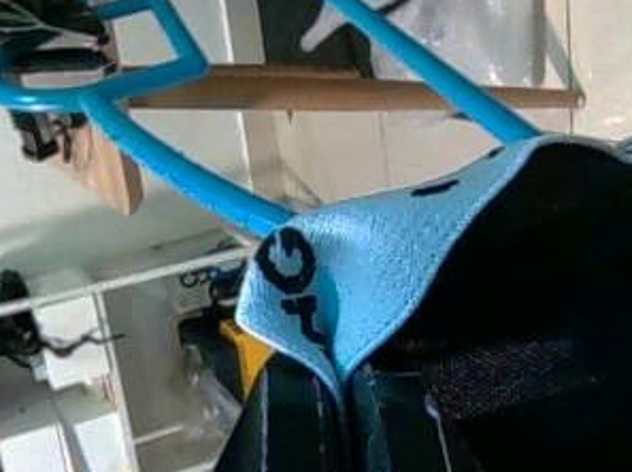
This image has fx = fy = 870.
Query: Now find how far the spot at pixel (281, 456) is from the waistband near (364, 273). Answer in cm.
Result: 3.0 cm
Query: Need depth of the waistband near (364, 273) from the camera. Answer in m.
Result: 0.104 m
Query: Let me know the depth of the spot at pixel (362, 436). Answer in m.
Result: 0.086 m
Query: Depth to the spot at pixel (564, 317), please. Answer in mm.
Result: 117 mm
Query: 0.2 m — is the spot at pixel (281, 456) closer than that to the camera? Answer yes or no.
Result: yes
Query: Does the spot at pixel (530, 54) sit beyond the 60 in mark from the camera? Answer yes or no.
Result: no
